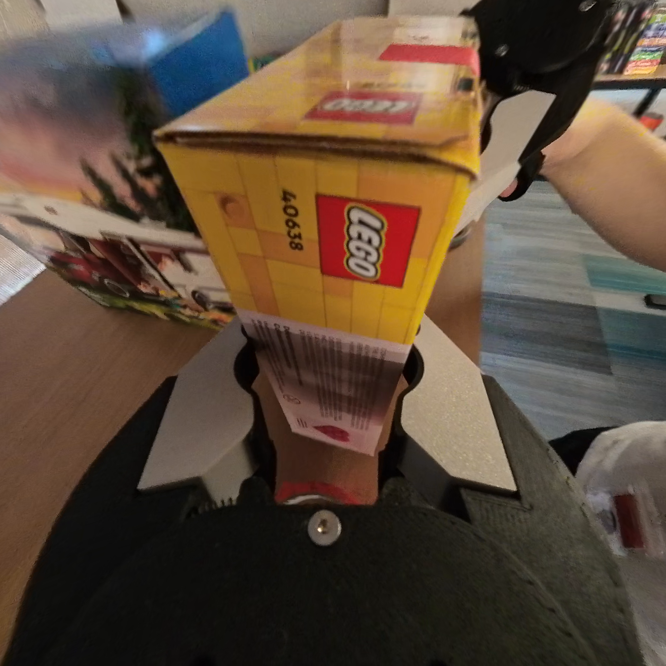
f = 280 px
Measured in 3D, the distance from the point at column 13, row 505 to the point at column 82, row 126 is 300 millimetres.
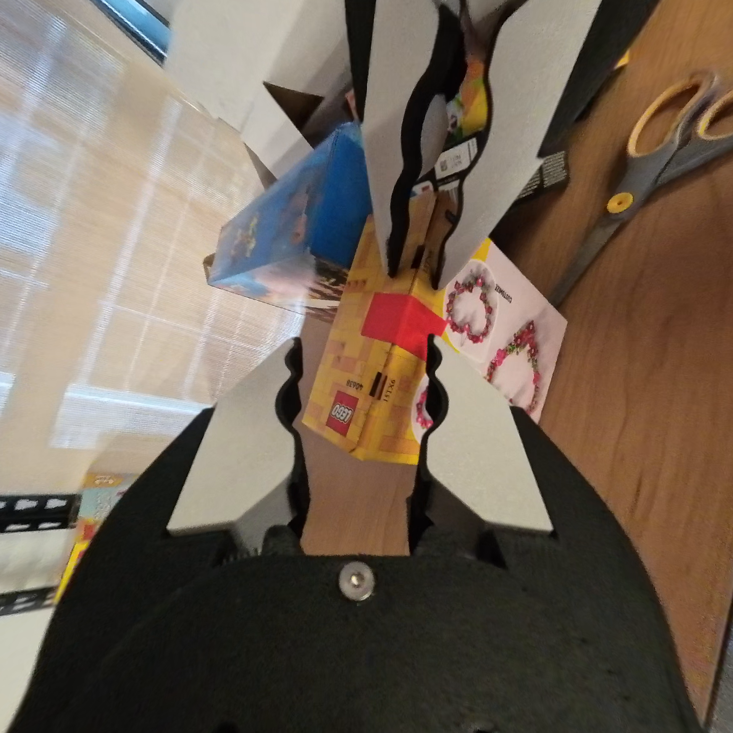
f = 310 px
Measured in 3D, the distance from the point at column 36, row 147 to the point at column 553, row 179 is 615 millimetres.
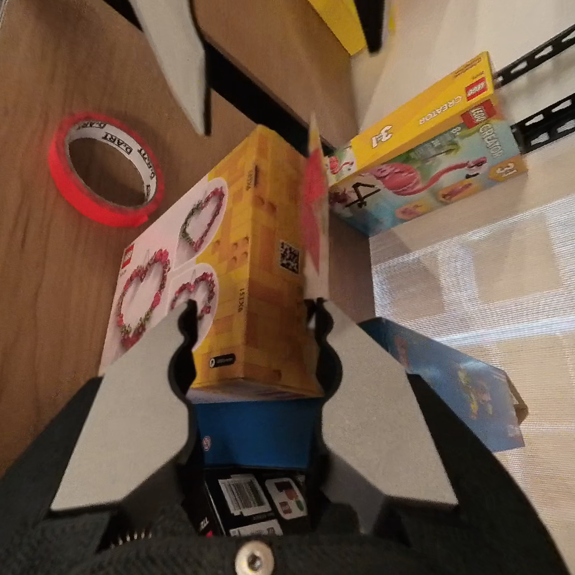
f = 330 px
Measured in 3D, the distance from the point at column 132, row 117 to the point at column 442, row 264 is 509 millimetres.
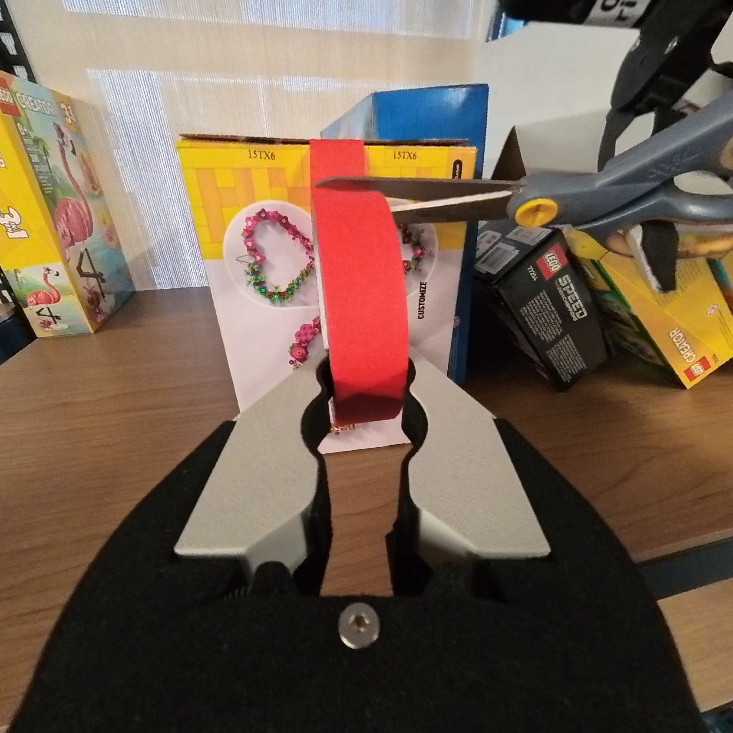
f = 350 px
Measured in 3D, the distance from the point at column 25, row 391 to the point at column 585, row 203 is 464 millimetres.
